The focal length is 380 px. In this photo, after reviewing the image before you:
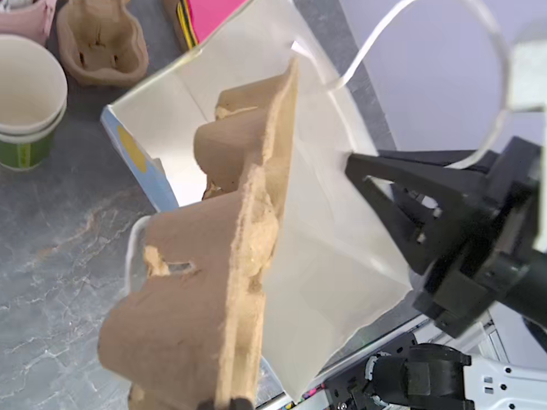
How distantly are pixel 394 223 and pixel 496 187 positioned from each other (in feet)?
0.194

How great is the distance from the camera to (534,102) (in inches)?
6.99

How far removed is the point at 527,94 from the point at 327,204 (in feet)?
0.407

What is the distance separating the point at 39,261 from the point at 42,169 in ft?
0.340

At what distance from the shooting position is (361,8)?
2.852 ft

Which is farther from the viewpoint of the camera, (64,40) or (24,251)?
(64,40)

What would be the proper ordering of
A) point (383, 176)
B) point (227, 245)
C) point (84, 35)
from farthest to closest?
point (84, 35) → point (383, 176) → point (227, 245)

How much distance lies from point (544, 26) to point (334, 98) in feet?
0.346

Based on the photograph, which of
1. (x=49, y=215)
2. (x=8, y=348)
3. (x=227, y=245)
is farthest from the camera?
(x=49, y=215)

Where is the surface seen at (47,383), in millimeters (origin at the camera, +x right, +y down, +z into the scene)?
(-236, 175, 360)

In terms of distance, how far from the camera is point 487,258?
19.6 centimetres

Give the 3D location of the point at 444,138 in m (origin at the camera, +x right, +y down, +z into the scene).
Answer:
(0.323, -0.119, 0.795)

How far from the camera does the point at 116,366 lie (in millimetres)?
110

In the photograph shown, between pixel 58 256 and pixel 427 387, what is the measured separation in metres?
0.460

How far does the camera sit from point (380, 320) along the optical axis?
0.641 m

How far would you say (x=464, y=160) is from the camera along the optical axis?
0.234 m

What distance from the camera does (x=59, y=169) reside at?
423 mm

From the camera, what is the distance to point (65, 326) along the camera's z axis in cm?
38.3

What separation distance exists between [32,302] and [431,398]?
47.4 cm

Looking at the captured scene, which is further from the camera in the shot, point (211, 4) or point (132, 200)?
point (211, 4)

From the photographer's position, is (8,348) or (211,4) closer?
(8,348)

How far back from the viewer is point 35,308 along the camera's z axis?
37.1 centimetres

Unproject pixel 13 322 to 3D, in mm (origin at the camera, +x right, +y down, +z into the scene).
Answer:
(-272, 116, 357)
